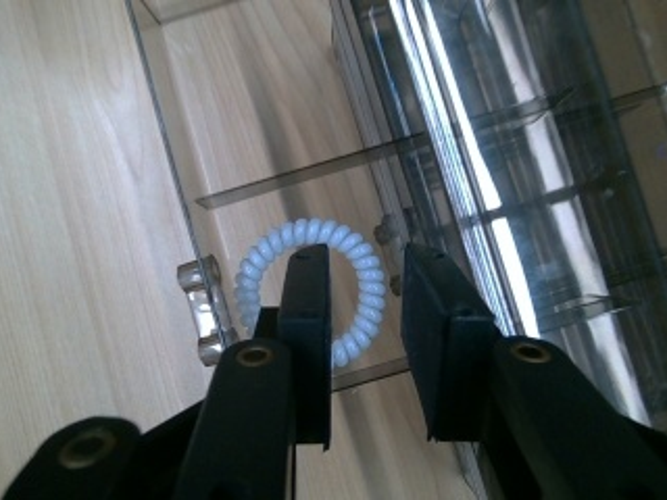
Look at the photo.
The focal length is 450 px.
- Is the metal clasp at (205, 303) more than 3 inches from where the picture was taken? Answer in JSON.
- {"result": true}
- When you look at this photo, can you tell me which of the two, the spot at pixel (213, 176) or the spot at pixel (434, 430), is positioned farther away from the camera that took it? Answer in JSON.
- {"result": "spot at pixel (213, 176)"}
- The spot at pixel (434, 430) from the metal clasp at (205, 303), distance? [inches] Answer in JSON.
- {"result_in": 3.7}
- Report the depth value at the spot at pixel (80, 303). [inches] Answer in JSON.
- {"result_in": 9.0}
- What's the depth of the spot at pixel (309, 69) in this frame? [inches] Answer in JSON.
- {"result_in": 9.4}
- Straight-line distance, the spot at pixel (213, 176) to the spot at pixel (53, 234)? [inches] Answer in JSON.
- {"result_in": 3.5}
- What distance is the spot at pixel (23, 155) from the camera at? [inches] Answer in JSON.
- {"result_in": 9.2}
